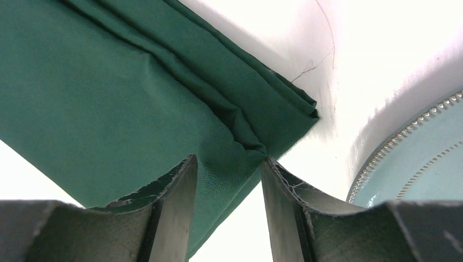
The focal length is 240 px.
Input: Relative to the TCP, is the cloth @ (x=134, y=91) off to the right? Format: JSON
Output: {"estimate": false}
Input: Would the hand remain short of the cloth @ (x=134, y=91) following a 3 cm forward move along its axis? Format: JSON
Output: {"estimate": true}
